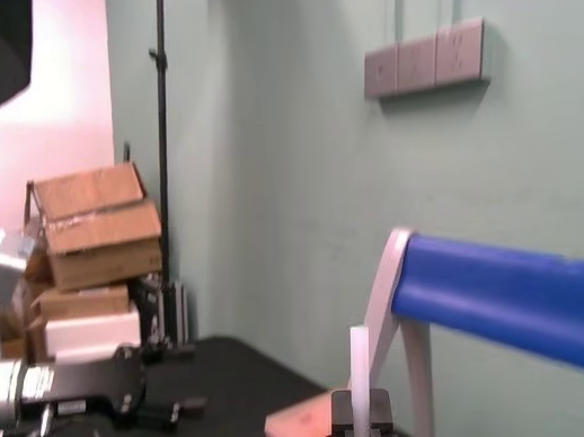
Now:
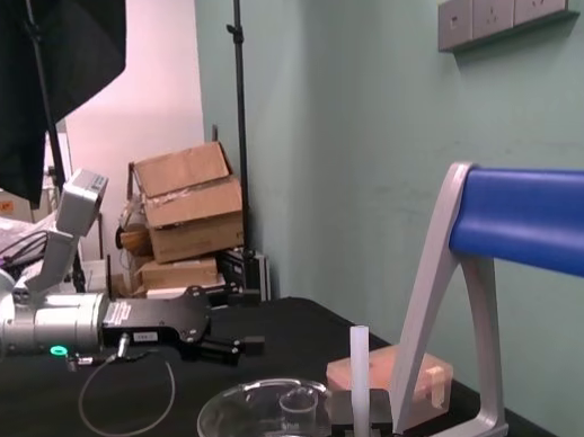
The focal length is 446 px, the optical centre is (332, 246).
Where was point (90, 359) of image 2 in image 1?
[0, 435]
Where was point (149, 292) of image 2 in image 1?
[49, 325]
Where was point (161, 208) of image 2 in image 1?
[65, 233]
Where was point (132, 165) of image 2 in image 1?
[31, 184]
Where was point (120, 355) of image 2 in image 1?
[43, 432]
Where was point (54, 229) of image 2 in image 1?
out of view
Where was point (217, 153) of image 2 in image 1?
[130, 175]
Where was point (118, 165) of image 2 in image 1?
[11, 182]
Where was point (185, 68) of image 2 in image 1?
[94, 81]
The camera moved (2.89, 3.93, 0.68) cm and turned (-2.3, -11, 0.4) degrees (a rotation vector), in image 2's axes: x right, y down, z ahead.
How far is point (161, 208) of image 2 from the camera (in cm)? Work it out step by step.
Match in image 1: (65, 233)
Lens distortion: small
Corrected for the turn = (65, 233) rotated by (2.3, 11, -0.4) degrees = (170, 218)
Parallax in y = 218 - 208 = 10 px
Pixels from centre = 218 - 246 = -28 px
Depth = (focal length × move down - pixels from centre × move ahead) / parallax = (446 × 3.93 - (-28) × 0.68) / 10 = (1752.78 - (-19.04)) / 10 = 1771.82 / 10 = 177.2 cm
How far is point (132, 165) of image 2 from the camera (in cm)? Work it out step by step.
Match in image 1: (31, 184)
Lens distortion: small
Corrected for the turn = (31, 184) rotated by (2.3, 11, -0.4) degrees = (141, 174)
Parallax in x = 141 - 132 = 9 px, too small to triangulate
Depth ≈ 178.0 cm
